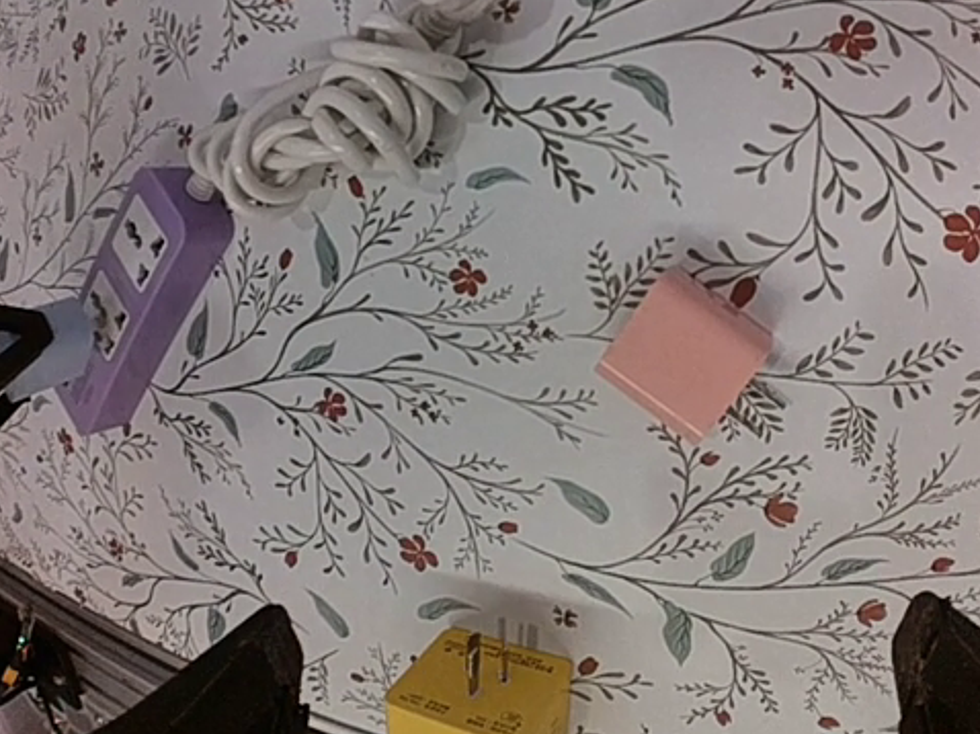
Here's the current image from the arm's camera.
### If the gripper pushed the purple power strip sideways away from itself, which way would the purple power strip slide, left or right, from the camera's view?
left

### Is the claim 'the purple power strip is not on the left side of the photo' correct?
no

